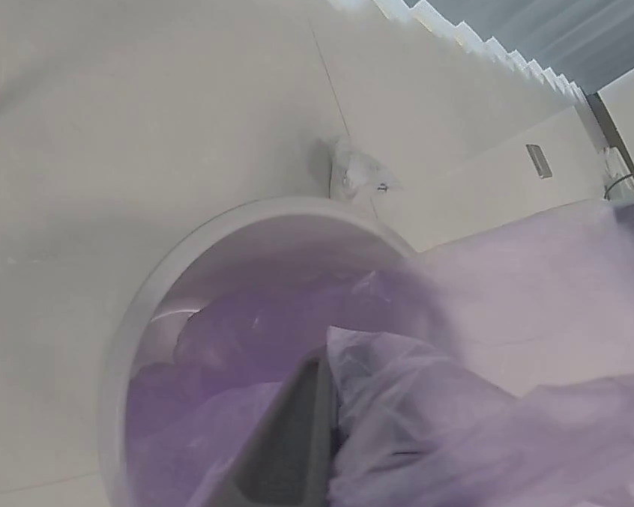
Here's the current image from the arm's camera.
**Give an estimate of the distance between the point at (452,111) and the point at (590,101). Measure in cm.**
About 180.3 cm apart.

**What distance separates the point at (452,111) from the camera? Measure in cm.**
Somewhere near 84.4 cm.

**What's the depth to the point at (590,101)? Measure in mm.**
I'd estimate 1911 mm.

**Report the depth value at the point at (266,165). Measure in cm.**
Around 50.4 cm.

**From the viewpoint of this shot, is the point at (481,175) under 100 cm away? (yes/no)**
Yes

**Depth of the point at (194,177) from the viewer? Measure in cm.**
Close to 44.1 cm.

